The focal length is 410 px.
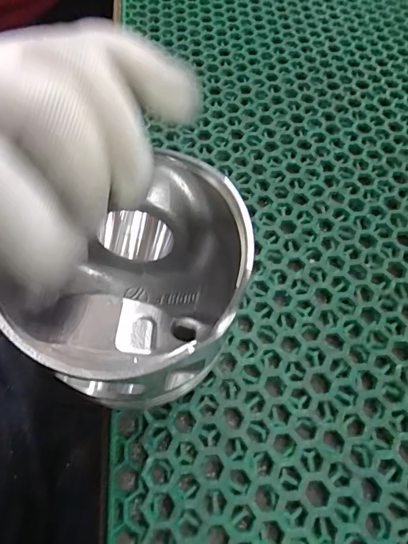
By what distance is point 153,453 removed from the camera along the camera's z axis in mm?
179

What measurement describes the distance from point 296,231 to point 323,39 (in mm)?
178

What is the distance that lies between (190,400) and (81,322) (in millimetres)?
80

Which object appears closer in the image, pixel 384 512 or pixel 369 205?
pixel 384 512

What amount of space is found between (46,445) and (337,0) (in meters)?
0.439

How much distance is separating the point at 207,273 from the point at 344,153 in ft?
0.443

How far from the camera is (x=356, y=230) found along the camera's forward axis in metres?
0.227

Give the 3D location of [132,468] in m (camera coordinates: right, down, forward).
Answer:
(-0.030, 0.080, 0.180)

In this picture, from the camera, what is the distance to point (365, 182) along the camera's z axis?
242 mm

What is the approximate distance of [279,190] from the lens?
239mm

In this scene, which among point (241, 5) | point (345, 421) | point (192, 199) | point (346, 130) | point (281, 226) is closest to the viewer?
point (192, 199)

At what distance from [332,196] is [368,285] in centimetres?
5.7

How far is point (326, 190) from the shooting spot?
0.238 m

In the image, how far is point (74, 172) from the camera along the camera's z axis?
0.117 meters

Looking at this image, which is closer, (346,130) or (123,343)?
(123,343)

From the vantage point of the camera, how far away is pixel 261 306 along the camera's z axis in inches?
8.30

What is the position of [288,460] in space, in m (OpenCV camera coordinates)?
(0.035, 0.078, 0.181)

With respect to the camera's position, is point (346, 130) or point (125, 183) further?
point (346, 130)

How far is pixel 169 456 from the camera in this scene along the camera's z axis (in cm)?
17.9

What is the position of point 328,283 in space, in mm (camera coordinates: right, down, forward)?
(64, 5, 215)

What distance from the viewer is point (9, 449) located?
0.299 m

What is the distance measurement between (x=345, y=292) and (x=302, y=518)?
101mm

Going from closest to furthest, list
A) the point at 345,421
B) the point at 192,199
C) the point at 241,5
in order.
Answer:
the point at 192,199, the point at 345,421, the point at 241,5
